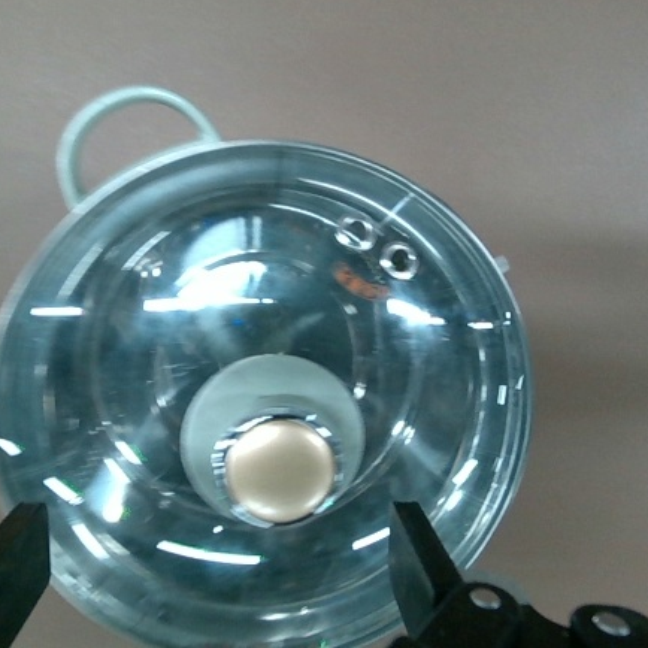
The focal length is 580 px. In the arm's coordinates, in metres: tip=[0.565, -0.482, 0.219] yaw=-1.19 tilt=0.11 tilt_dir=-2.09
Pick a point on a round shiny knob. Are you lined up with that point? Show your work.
Round shiny knob: pixel (279, 465)
Spot straight below the gripper: (220, 461)
Offset right in the image ≈ 0.020 m
Offset up in the image ≈ -0.001 m
Image right, in the arm's axes = (cos(yaw), sin(yaw)) = (cos(-1.19), sin(-1.19)) = (0.372, -0.928)
Image up, in the arm's axes = (-sin(yaw), cos(yaw)) = (0.928, 0.372)
Move = offset right × image right + offset up × image up = 0.020 × (0.372, -0.928) + (-0.001) × (0.928, 0.372) = (0.007, -0.019) m
New position = tip + move = (0.565, -0.482) + (0.007, -0.019) = (0.572, -0.501) m
Distance to move = √(0.007² + (-0.019)²) = 0.02025 m
Lined up (within 0.02 m)? 0.02025 ≥ 0.02, so no
